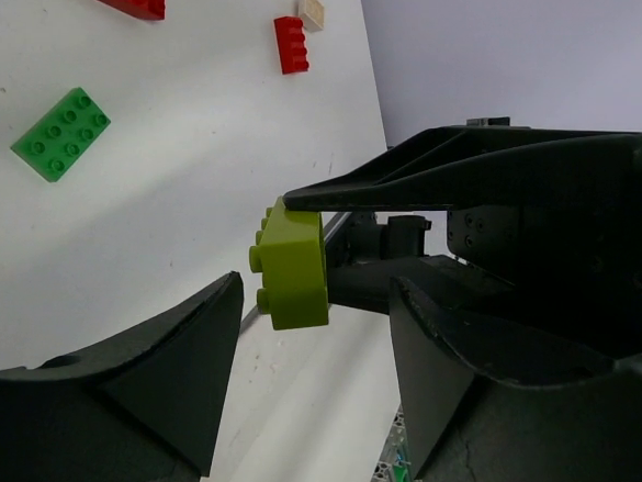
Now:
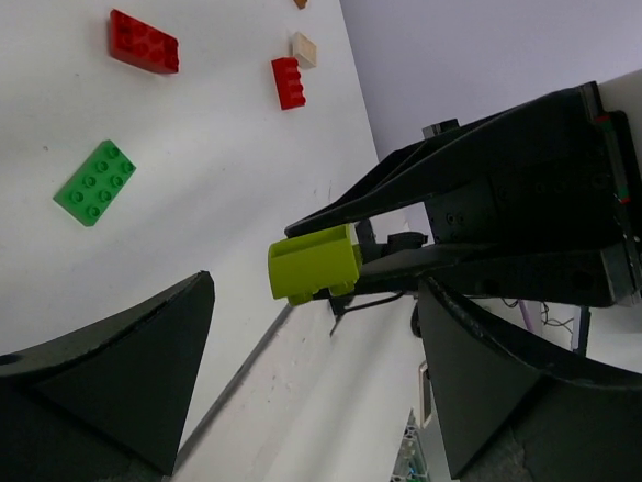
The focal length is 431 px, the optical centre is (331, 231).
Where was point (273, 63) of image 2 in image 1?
[276, 21]
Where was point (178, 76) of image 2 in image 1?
[164, 23]
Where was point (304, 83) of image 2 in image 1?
[308, 47]
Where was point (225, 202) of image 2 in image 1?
[213, 168]
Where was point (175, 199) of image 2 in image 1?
[155, 160]
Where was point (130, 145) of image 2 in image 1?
[104, 95]
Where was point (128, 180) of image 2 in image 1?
[101, 134]
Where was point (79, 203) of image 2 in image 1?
[40, 155]
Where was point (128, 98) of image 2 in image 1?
[105, 43]
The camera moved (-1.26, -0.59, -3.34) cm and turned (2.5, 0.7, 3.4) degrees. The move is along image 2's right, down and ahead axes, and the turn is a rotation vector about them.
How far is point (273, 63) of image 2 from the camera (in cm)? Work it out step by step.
Same point in image 1: (276, 21)
Lens distortion: small
Without the rotation = (276, 21) rotated by (-2.5, -0.7, -3.4) degrees = (260, 47)
Disparity in y = 47 - 63 = -16 px
Pixels from centre = 47 - 231 = -184 px
Depth = (focal length * move down - pixels from centre * move ahead) / disparity = (431 * (-0.59) - (-184) * (-3.34)) / (-16) = (-254.29 - 614.56) / (-16) = -868.85 / (-16) = 54.3 cm
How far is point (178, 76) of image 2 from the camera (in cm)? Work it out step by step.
Same point in image 1: (164, 23)
Lens distortion: small
Without the rotation = (164, 23) rotated by (-2.5, -0.7, -3.4) degrees = (150, 55)
Disparity in x = 150 - 178 = -28 px
Pixels from centre = 150 - 331 = -181 px
Depth = (focal length * move right - pixels from centre * move ahead) / disparity = (431 * (-1.26) - (-181) * (-3.34)) / (-28) = (-543.06 - 604.54) / (-28) = -1147.6 / (-28) = 41.0 cm
